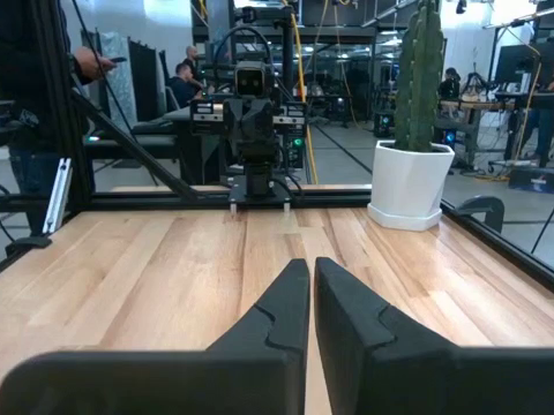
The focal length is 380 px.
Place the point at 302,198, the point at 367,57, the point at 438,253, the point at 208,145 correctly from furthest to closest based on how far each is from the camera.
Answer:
the point at 367,57
the point at 208,145
the point at 302,198
the point at 438,253

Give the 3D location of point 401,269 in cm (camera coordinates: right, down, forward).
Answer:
(17.4, 8.6, 52.1)

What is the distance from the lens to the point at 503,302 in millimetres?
443

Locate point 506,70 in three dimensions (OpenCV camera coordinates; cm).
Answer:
(273.1, -163.0, 442.1)

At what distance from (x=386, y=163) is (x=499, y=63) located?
4865 mm

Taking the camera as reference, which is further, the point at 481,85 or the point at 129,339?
the point at 481,85

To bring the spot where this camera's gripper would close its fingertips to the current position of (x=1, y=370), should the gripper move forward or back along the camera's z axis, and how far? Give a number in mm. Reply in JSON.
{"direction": "forward", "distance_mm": 228}

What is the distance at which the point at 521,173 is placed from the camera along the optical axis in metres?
4.132

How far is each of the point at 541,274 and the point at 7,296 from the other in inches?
26.79

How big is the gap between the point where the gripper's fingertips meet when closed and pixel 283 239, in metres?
0.515

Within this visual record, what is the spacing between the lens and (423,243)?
1.977ft

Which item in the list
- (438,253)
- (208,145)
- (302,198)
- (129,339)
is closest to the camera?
(129,339)

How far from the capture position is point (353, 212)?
2.458 feet

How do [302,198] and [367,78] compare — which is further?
[367,78]

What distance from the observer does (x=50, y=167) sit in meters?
0.810

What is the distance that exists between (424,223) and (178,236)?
425 mm

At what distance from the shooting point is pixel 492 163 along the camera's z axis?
4.527 metres

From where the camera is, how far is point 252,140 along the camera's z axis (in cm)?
55.2

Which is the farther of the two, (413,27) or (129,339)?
(413,27)

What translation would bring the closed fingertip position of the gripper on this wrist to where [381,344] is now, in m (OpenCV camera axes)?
(0.006, 0.003, -0.049)

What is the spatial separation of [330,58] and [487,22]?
7.275 feet

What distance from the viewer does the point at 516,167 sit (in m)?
4.215

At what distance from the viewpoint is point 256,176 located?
749 mm

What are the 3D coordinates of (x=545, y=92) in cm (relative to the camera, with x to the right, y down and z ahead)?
(299.2, -128.0, 412.9)

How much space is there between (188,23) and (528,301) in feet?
20.801

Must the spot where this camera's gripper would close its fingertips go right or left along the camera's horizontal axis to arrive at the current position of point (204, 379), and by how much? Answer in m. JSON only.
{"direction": "left", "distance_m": 0.017}

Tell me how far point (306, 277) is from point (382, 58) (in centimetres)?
635.4
